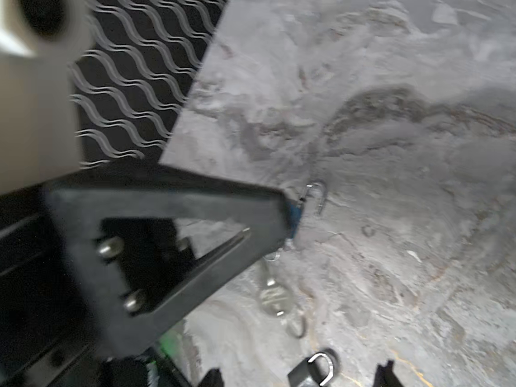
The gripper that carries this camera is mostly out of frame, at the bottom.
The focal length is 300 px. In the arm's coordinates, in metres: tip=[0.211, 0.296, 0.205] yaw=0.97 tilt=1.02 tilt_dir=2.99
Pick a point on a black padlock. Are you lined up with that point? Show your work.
Black padlock: pixel (308, 383)
Spot straight below the gripper: (434, 364)
Gap right in the picture: about -0.113 m
Gap up in the picture: about -0.016 m
Picture right, in the arm's axes = (cos(yaw), sin(yaw)) = (cos(0.97), sin(0.97)) = (0.565, 0.825)
Picture up, in the arm's axes = (-sin(yaw), cos(yaw)) = (-0.825, 0.565)
Move = gap right * picture right + gap up * picture up = -0.113 * (0.565, 0.825) + (-0.016) * (-0.825, 0.565) = (-0.051, -0.102) m
New position = tip + move = (0.211, 0.296) + (-0.051, -0.102) = (0.160, 0.194) m
Distance to move = sqrt((-0.051)^2 + (-0.102)^2) = 0.114 m
Lined up (within 0.02 m)? 0.114 >= 0.02, so no
